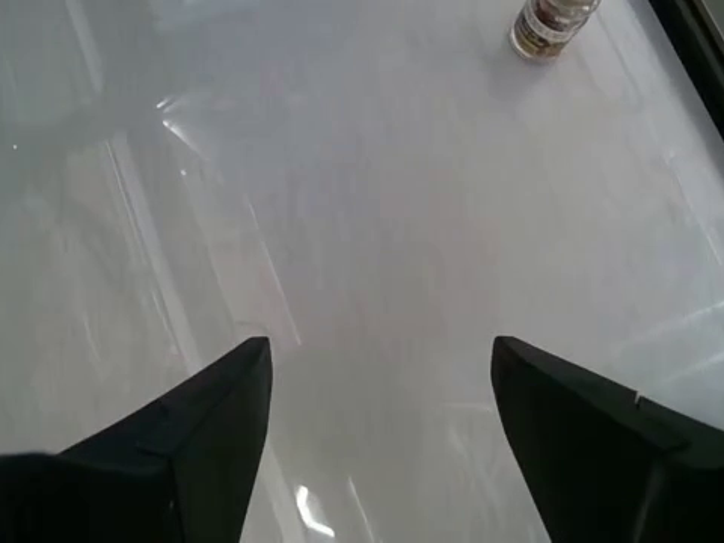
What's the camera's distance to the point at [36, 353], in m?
Maybe 0.285 m.
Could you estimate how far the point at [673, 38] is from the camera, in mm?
It's 381 mm away.
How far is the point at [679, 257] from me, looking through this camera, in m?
Roughly 0.348 m.
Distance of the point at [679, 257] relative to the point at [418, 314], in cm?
Looks like 19.0 cm.
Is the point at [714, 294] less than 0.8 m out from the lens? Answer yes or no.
yes
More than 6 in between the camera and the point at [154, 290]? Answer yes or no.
yes
